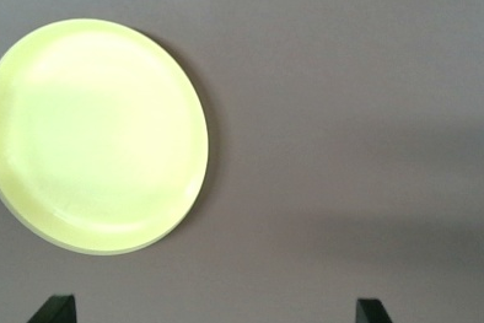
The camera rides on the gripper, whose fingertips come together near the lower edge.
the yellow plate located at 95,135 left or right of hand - left
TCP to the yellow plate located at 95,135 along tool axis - 224mm
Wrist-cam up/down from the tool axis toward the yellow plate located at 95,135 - up
